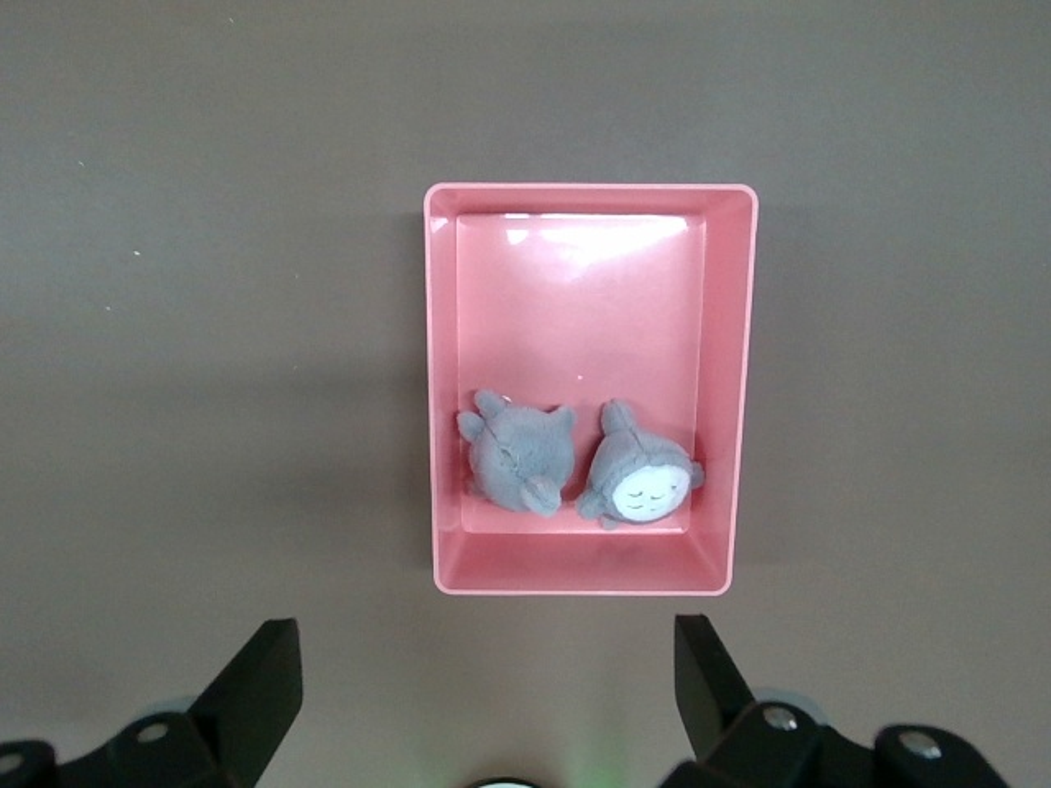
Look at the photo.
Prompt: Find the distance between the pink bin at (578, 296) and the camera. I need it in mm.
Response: 567 millimetres

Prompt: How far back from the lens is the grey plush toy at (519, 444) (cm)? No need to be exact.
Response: 53 centimetres

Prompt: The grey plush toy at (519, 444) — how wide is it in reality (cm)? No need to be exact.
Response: 9 centimetres

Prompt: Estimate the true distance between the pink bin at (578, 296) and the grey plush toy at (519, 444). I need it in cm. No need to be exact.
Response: 14 centimetres

